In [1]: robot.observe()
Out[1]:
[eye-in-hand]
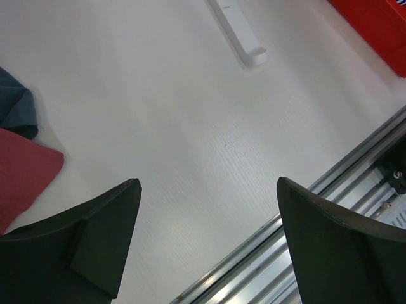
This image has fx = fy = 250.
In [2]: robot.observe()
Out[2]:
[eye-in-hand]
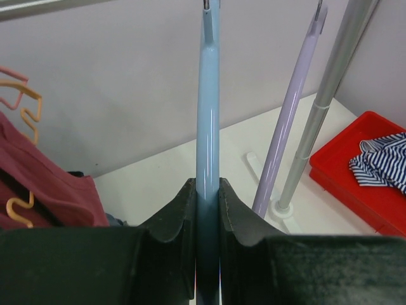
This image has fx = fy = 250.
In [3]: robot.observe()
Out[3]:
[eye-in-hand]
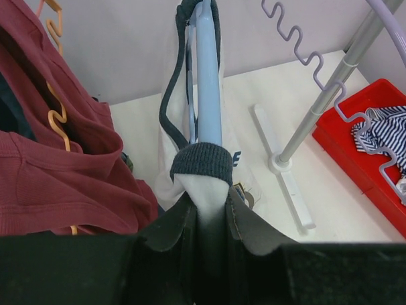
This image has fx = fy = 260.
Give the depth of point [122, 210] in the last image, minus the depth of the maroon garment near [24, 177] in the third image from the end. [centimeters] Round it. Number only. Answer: 8
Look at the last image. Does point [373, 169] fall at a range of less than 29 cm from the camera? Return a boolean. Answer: False
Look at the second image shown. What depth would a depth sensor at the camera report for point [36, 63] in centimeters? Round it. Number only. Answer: 44
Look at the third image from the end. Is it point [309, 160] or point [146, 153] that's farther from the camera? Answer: point [309, 160]
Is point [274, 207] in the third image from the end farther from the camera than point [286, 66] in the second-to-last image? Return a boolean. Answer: False
